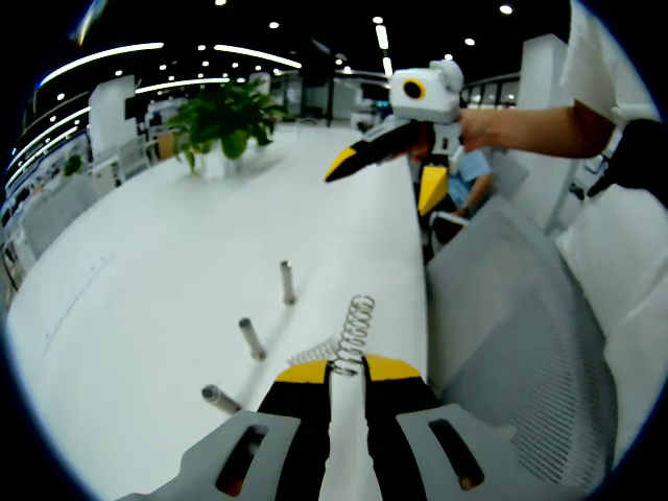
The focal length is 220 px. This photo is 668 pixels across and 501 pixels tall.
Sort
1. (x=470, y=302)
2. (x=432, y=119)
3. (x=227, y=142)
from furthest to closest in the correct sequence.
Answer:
(x=227, y=142), (x=470, y=302), (x=432, y=119)

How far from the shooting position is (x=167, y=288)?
0.799ft

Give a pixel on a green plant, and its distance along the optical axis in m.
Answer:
(224, 119), 0.441 m

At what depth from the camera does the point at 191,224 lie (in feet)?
1.213

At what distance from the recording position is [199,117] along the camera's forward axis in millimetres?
417

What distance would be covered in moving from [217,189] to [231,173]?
4.80 inches

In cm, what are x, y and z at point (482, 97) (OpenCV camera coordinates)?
(314.5, -351.3, 322.1)

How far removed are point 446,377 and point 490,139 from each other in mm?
328

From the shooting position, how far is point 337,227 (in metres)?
0.398

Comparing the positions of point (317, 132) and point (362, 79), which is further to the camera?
point (362, 79)

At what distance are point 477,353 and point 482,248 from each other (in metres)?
0.130

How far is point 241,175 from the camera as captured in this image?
0.583 meters

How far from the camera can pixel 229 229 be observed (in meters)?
0.366

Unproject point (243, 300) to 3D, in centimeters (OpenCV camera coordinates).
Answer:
(-12.1, 5.5, 25.2)

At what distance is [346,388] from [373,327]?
0.080 metres

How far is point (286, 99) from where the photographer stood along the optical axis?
4.360 metres

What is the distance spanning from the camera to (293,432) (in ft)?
0.163

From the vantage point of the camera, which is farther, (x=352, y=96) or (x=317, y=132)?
(x=352, y=96)
